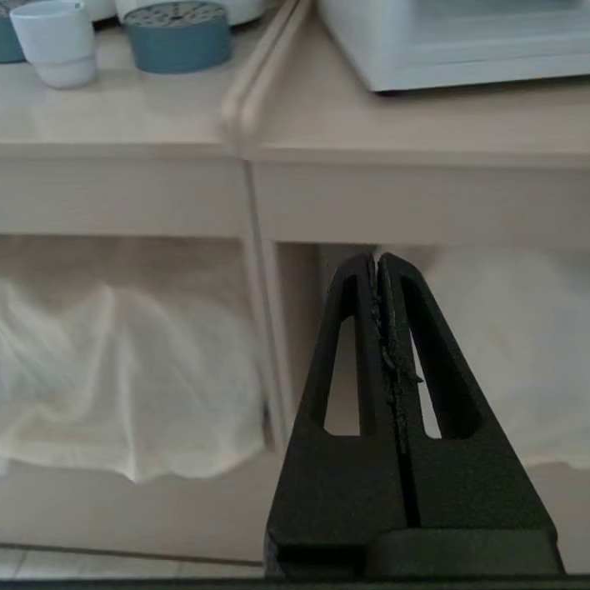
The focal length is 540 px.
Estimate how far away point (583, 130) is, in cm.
46.5
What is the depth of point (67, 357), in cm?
78.0
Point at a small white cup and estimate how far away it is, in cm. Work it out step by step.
Pixel: (56, 42)
Opposite edges: (24, 55), (93, 29)
Span in the image = √((93 - 24)² + (55 - 29)²) = 74 px
True span ≈ 7.4 cm
Depth = focal length · true span / span in the image = 540 · 7.4 / 74 = 54.0 cm
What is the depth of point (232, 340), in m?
0.77
